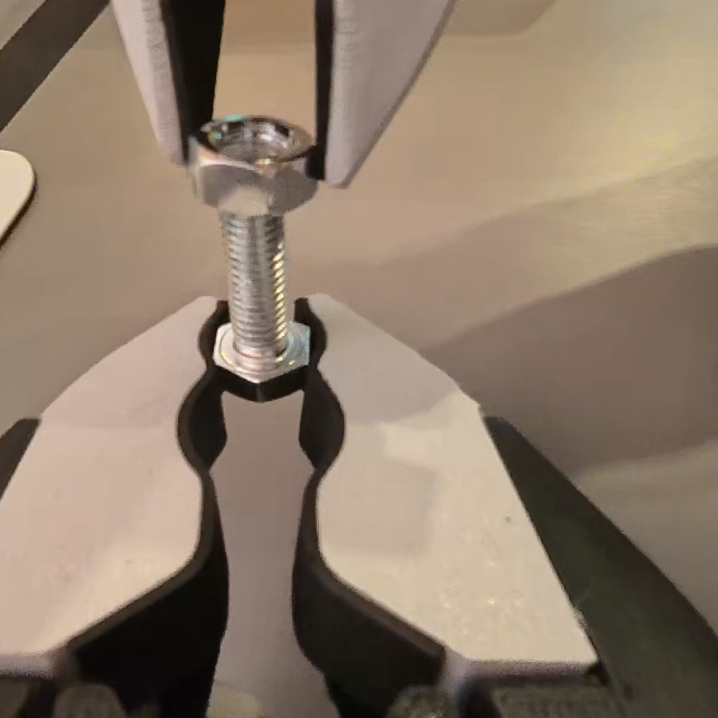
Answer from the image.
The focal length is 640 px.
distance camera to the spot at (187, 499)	0.078 m
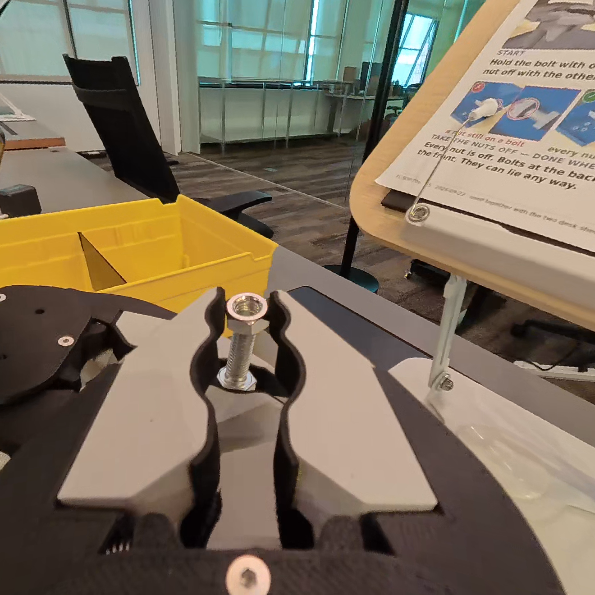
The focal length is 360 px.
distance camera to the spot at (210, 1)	4.720 m
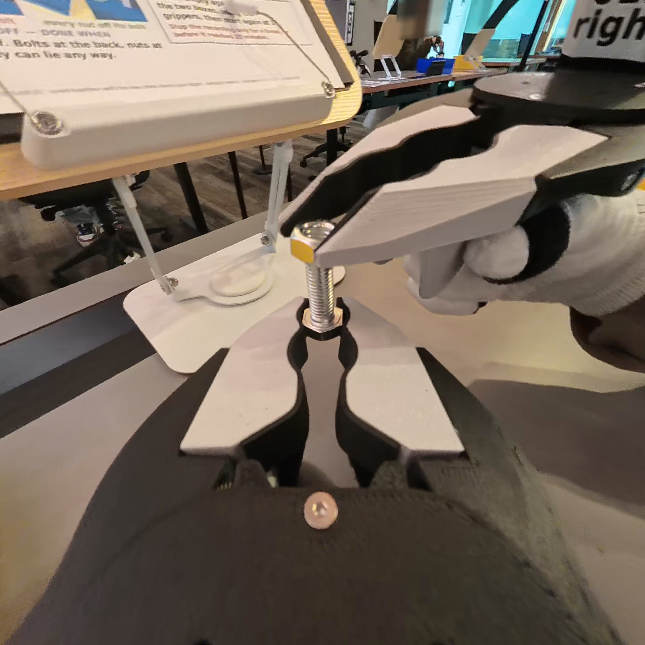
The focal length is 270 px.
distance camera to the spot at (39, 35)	0.148 m
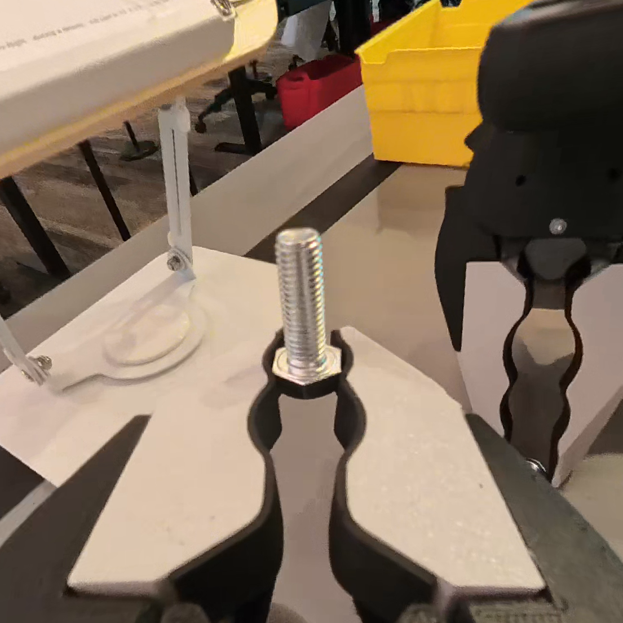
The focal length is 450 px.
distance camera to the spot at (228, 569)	0.062 m
